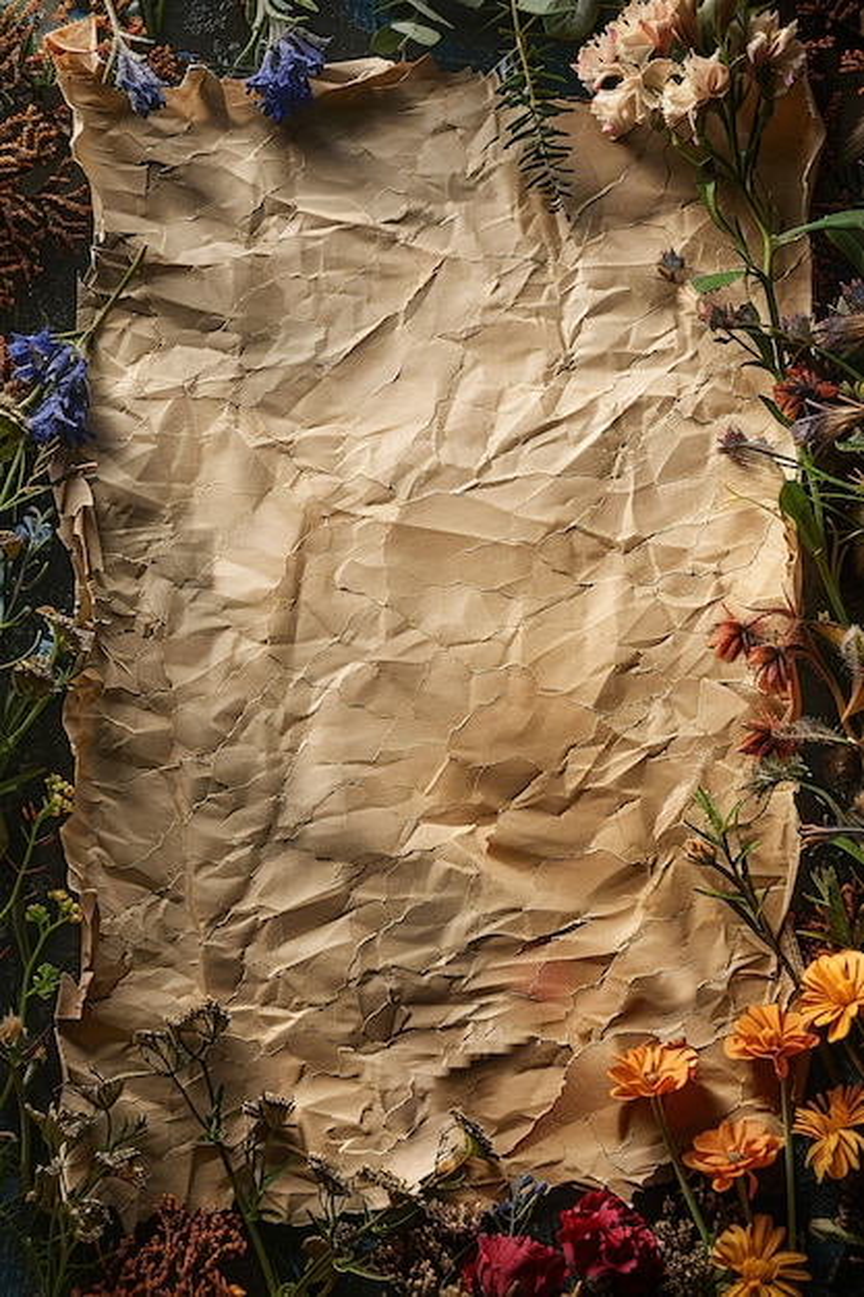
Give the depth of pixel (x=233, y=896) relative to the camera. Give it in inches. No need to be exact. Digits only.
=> 40
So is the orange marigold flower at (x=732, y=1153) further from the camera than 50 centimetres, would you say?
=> Yes.
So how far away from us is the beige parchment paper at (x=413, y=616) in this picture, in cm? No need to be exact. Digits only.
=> 103
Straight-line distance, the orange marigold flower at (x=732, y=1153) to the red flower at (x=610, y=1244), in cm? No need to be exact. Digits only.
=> 6
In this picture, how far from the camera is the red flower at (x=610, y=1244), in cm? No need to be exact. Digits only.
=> 97
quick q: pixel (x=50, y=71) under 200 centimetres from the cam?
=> Yes.
